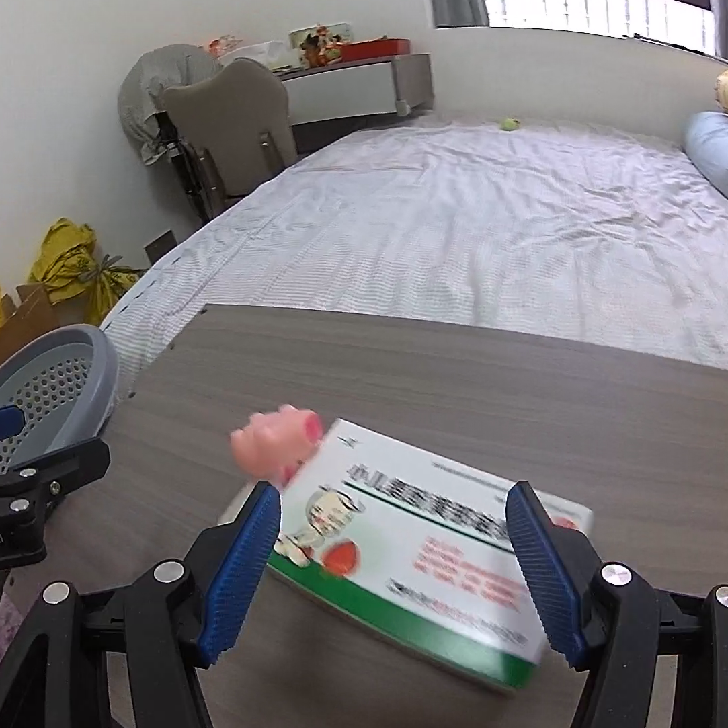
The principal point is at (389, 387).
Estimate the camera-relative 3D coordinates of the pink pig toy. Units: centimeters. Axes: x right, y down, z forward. (-5.1, 2.2, 17.7)
